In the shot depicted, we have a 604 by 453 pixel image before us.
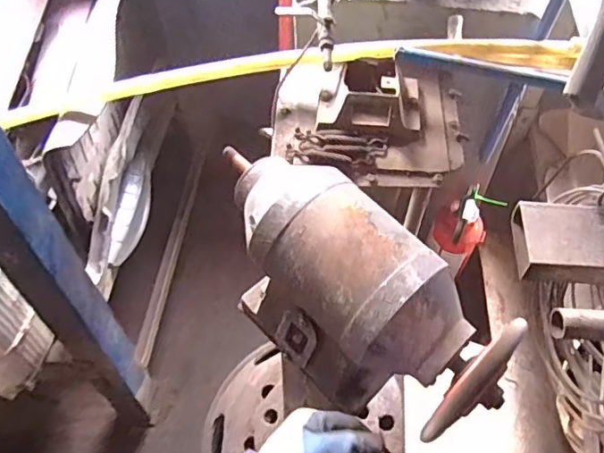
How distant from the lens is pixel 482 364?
0.444 m

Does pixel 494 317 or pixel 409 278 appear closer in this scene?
pixel 409 278

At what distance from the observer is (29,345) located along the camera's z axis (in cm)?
117.1

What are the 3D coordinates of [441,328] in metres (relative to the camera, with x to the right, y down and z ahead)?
(0.122, 0.087, 0.469)

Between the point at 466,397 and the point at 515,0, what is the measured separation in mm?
861

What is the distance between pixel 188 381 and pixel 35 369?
42.3 cm

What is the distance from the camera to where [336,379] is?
588 mm

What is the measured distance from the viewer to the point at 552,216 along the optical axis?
72.7 cm

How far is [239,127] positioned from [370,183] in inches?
40.78

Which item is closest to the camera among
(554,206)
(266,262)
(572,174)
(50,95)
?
(266,262)

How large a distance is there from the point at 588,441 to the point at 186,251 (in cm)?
111.6

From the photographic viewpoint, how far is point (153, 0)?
150.2 cm

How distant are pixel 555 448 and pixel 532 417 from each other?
9.2cm

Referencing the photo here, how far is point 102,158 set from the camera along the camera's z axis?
1.332 m

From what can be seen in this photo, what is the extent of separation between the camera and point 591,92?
0.540 m

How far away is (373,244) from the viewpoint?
483 millimetres

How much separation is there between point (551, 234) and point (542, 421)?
87.6 cm

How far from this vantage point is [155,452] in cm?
149.4

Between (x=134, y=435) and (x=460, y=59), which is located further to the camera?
(x=134, y=435)

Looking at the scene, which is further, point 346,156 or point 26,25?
point 26,25

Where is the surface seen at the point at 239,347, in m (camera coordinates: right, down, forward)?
(-0.157, 0.321, 1.539)

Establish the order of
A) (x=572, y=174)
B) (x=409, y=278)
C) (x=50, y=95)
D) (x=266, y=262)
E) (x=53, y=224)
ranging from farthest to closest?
(x=572, y=174), (x=50, y=95), (x=53, y=224), (x=266, y=262), (x=409, y=278)

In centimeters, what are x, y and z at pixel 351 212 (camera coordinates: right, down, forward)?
(4.7, -1.4, 50.5)
